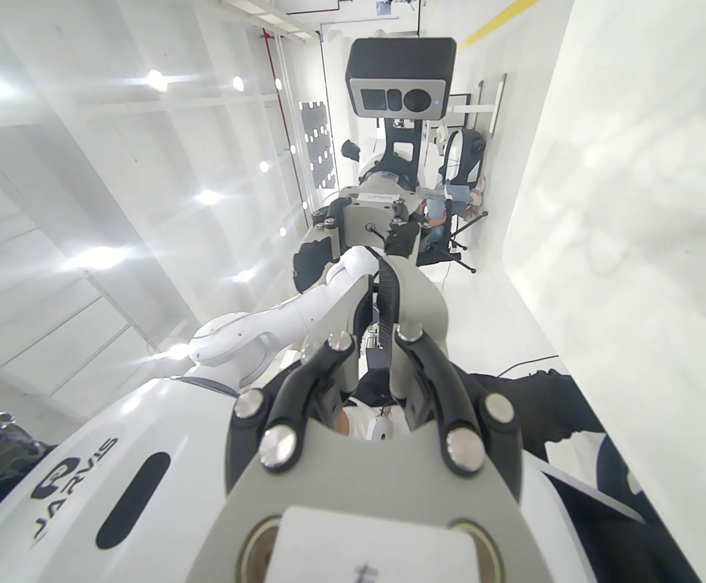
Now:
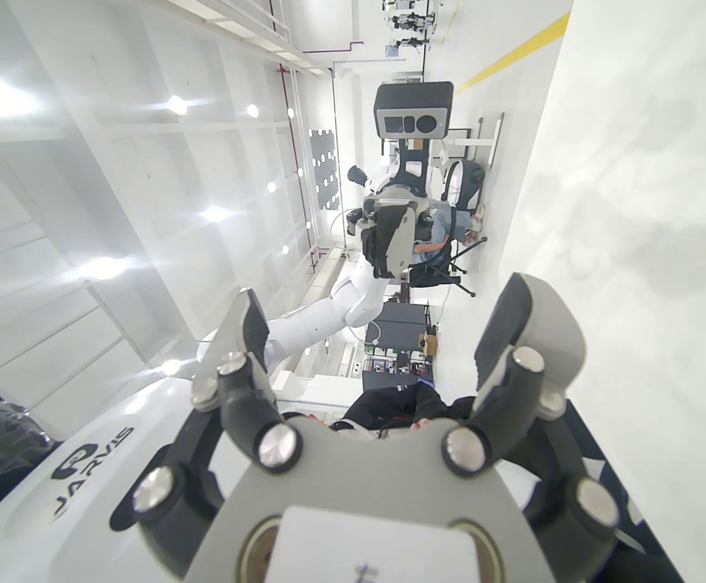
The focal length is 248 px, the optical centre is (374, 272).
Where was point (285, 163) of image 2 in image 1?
[277, 140]
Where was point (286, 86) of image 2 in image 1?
[271, 54]
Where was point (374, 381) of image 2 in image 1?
[376, 359]
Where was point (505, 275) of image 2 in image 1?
[509, 256]
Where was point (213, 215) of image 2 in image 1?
[206, 198]
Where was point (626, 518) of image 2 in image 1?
[625, 489]
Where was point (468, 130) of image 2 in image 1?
[467, 95]
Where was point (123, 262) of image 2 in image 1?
[120, 252]
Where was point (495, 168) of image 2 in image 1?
[496, 136]
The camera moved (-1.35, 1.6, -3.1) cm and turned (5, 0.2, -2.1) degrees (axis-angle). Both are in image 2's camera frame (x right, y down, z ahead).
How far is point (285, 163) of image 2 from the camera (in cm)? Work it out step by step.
Match in image 1: (277, 140)
Lens distortion: small
Corrected for the turn = (277, 140) rotated by (-5, -0.2, 2.1) degrees = (284, 163)
Disparity in x = 284 - 285 = -1 px, too small to triangulate
Depth by eye: about 567.2 cm
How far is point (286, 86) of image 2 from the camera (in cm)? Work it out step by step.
Match in image 1: (271, 54)
Lens distortion: small
Corrected for the turn = (271, 54) rotated by (-5, -0.2, 2.1) degrees = (284, 86)
Disparity in x = 284 - 286 = -2 px, too small to triangulate
Depth by eye: about 569.7 cm
